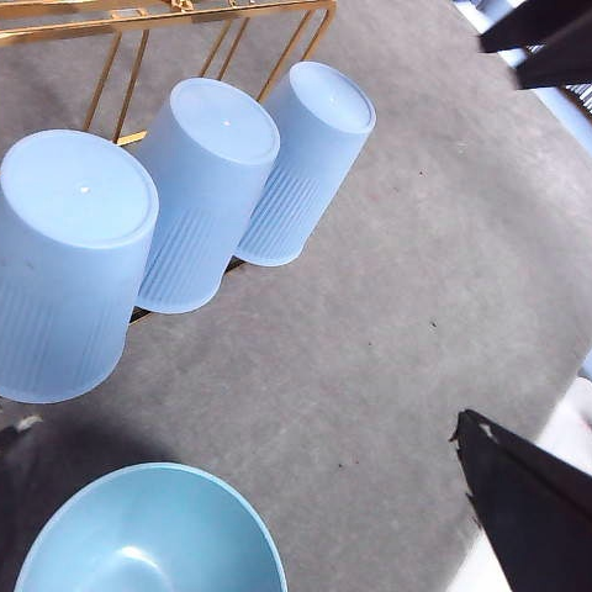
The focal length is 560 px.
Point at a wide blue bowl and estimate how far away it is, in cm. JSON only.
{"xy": [157, 527], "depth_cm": 28.4}
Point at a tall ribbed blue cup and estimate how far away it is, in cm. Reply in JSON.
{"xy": [41, 308], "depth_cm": 21.4}
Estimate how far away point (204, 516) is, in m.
0.28
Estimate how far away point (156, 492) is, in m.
0.27
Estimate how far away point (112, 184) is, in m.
0.21
